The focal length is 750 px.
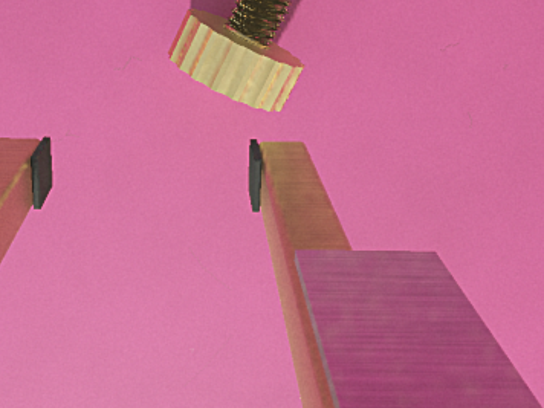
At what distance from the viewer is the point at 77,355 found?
278 mm

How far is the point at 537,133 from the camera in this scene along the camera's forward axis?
258mm

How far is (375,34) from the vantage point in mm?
240

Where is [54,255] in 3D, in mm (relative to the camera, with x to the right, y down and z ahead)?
(-78, 19, 262)

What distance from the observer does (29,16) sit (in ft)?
0.75

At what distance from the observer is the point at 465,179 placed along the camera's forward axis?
0.26m

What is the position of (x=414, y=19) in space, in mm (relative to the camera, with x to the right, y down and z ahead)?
(45, -59, 239)

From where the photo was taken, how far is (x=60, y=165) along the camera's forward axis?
0.25 meters

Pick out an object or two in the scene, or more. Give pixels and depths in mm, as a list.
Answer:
- bolt (245,40): 211 mm

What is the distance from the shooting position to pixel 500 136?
0.26 metres

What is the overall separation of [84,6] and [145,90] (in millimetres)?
33

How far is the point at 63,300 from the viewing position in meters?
0.27
